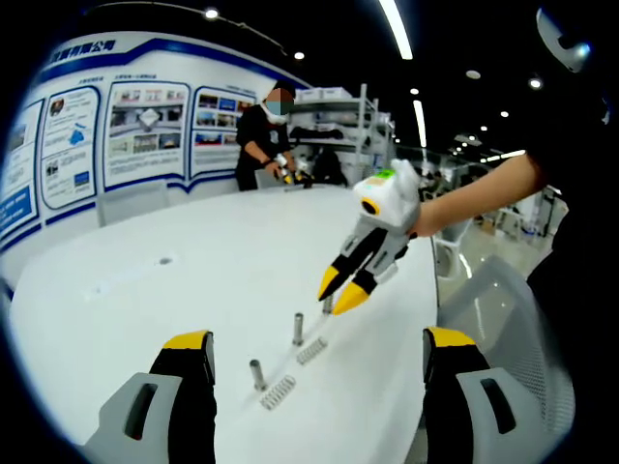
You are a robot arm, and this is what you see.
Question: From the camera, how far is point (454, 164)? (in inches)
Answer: around 158 inches

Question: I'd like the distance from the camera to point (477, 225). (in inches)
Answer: around 140 inches

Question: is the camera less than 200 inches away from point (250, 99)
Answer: yes

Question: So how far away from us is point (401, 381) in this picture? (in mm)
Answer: around 209 millimetres

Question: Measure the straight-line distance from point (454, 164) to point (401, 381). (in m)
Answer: around 5.43 metres

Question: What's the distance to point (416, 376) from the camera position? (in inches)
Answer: around 8 inches

